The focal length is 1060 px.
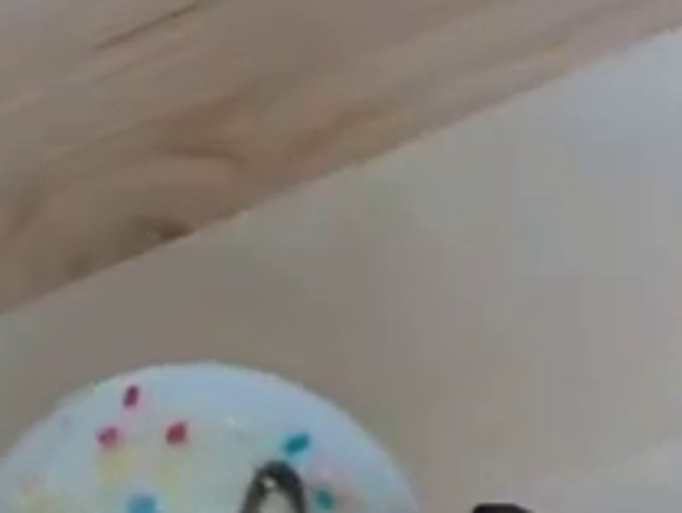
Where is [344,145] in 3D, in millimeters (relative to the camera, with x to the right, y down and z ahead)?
(0, -12, 123)

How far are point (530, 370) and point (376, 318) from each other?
20 millimetres

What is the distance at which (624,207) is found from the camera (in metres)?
0.130

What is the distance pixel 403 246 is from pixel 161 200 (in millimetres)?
28

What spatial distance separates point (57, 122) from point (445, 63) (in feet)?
0.141

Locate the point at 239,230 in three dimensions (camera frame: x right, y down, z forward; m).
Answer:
(-0.012, -0.003, 0.124)

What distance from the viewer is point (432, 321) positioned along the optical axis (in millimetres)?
130

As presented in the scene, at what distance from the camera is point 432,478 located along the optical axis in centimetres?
13.6

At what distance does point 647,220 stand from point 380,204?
30 mm

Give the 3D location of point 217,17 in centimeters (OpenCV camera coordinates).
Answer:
(-1.4, -2.6, 11.8)

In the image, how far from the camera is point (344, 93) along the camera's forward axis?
0.122 meters

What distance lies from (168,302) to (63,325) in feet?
0.042

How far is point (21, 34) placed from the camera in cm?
11.5

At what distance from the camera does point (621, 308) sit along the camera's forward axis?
133 mm

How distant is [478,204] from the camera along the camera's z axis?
5.02 inches

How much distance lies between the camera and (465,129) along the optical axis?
0.411 ft

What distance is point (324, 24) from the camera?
0.120 metres

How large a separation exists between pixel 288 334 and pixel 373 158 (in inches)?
0.89

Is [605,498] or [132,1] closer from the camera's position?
[132,1]
